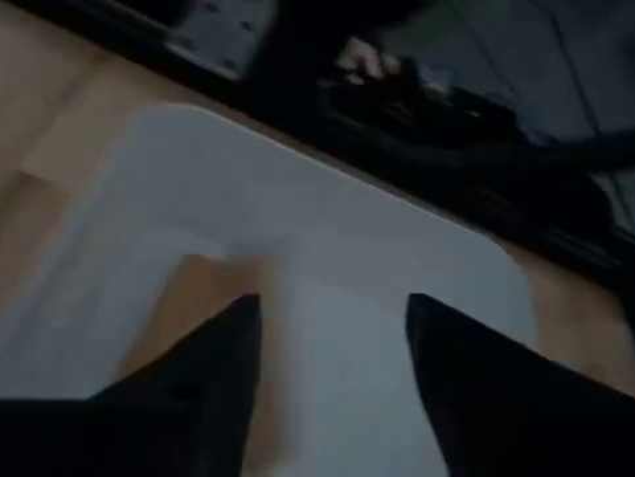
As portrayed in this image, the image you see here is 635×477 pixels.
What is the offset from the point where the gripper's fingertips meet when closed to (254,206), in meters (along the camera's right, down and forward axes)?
(-0.034, -0.035, 0.087)

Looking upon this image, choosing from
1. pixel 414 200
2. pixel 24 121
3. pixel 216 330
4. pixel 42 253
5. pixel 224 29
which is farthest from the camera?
pixel 414 200

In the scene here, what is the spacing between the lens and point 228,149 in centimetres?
17.5

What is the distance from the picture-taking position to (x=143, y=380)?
63 mm

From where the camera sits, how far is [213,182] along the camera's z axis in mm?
184

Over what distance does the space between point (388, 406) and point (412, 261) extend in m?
0.08

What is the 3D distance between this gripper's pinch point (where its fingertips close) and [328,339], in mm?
119

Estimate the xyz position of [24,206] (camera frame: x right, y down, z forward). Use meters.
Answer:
(-0.143, -0.016, 0.201)

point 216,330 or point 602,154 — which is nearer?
point 216,330

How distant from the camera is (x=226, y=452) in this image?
7.4 cm

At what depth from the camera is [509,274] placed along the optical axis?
8.02 inches

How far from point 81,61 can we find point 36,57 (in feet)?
0.08

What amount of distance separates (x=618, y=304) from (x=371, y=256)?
0.29 meters

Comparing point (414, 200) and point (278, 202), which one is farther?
point (414, 200)

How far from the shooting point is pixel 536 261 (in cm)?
35.9

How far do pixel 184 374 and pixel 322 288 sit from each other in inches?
6.46

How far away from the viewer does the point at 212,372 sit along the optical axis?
6.6 cm

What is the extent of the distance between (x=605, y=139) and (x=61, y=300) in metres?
0.35

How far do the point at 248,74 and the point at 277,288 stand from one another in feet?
0.50

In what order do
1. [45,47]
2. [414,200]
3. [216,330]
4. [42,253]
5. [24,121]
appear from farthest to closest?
[414,200], [45,47], [24,121], [42,253], [216,330]

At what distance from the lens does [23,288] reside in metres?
0.18

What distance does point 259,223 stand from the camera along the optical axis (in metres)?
0.20

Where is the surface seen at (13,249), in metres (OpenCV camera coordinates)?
(-0.139, 0.005, 0.188)

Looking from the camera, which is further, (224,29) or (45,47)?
(224,29)

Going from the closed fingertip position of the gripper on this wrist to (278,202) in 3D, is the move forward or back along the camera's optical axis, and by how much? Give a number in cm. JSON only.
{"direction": "forward", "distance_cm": 8.6}

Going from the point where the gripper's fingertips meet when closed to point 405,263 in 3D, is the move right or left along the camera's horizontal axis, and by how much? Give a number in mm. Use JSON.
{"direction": "right", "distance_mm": 37}

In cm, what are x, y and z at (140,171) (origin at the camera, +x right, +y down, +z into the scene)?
(-7.0, -2.6, 16.5)
